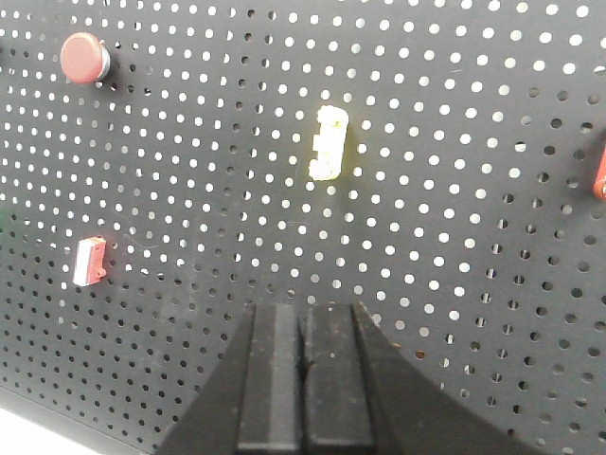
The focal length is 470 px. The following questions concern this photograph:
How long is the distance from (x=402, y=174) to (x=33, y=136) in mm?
325

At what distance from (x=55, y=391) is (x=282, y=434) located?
44.6cm

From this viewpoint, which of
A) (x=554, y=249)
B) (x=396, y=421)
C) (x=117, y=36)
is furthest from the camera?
(x=117, y=36)

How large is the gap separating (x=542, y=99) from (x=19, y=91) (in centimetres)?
42.1

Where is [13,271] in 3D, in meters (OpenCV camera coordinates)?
(-0.267, 0.054, 0.436)

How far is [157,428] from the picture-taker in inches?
16.01

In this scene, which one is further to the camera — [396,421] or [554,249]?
[554,249]

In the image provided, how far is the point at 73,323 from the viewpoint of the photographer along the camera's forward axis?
422mm

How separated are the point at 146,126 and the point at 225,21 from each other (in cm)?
10.5

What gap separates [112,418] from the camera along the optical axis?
0.414 meters

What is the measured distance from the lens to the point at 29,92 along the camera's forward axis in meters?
0.417

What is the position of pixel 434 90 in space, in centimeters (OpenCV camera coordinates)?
(8.5, -7.9, 30.6)

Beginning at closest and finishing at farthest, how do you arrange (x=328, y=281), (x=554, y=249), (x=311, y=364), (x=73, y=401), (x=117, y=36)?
1. (x=311, y=364)
2. (x=554, y=249)
3. (x=328, y=281)
4. (x=117, y=36)
5. (x=73, y=401)

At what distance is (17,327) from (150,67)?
0.274 metres

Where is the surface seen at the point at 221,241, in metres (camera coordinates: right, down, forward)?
(-0.064, 0.022, 0.365)

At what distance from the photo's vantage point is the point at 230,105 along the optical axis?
354 mm

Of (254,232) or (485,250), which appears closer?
(485,250)

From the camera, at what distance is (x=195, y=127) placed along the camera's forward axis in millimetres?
365

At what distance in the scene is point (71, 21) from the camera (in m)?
0.397

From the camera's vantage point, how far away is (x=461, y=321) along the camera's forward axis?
1.021 feet

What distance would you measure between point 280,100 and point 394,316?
0.173m

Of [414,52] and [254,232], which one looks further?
[254,232]

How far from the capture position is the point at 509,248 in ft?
0.981
